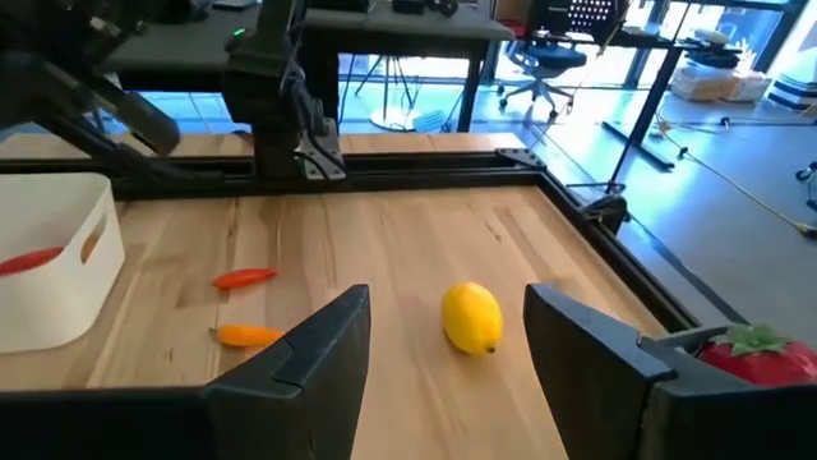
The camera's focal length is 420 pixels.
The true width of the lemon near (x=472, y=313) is 4.8 cm.
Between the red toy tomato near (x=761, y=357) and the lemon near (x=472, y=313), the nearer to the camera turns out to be the red toy tomato.
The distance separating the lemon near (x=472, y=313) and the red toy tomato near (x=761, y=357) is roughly 18.9 cm.
